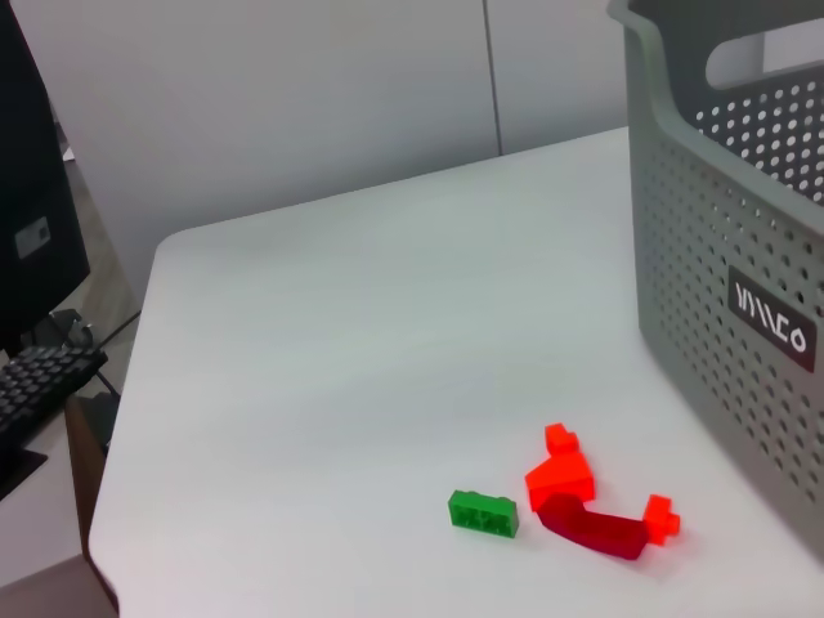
(1) Suppose you stand behind the camera facing the same way. Which shoulder, left or right, is the keyboard @ (39, 380) farther from?
[A] right [B] left
Solution: [A] right
(2) After mirroring the image left-to-right, is the keyboard @ (39, 380) on the right or left side?
[A] left [B] right
Solution: [B] right
